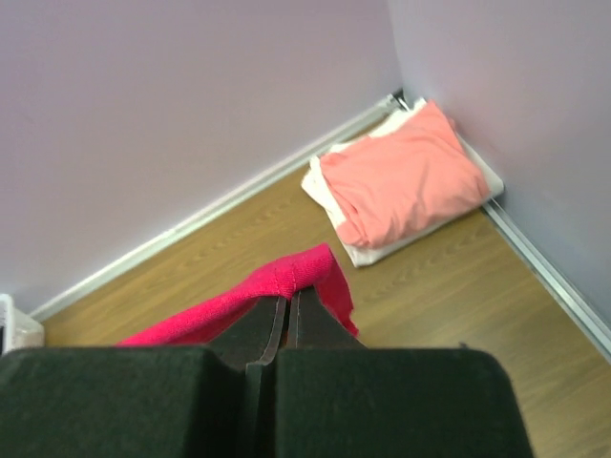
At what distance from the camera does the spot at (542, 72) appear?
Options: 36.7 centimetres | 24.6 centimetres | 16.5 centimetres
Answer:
36.7 centimetres
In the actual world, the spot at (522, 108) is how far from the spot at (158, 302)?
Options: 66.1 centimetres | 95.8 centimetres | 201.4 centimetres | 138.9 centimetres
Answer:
66.1 centimetres
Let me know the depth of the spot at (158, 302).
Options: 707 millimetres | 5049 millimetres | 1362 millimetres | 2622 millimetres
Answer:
707 millimetres
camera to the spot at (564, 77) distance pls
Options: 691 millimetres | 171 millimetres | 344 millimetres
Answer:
344 millimetres
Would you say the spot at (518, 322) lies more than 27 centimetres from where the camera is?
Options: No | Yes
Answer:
Yes
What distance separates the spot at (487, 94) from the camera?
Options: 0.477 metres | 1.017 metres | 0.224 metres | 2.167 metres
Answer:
0.477 metres
